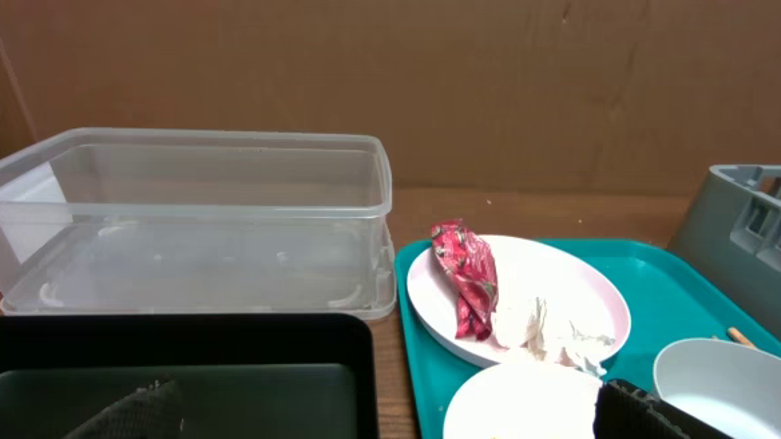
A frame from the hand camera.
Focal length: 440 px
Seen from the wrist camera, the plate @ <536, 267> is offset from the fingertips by 0.144 m to the right.
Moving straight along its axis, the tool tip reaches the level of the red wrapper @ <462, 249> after 0.289 m.
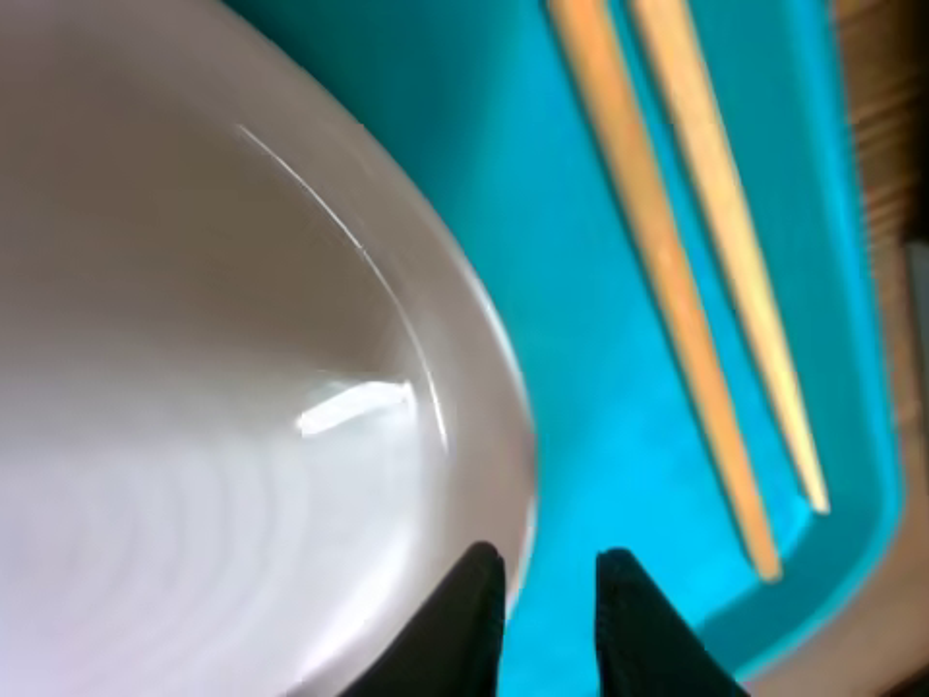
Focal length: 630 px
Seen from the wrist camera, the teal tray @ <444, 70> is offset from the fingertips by 0.014 m to the left.
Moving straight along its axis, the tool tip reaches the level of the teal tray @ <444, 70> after 0.024 m.
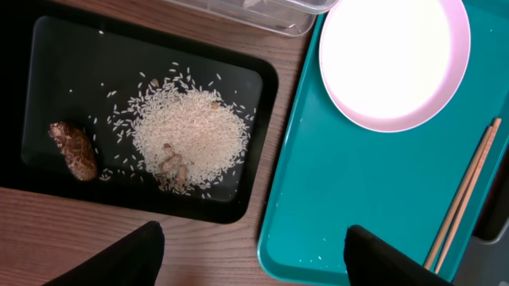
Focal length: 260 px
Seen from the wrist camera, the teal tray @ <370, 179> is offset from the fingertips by 0.155 m to the right.
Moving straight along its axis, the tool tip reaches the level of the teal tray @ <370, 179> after 0.221 m.
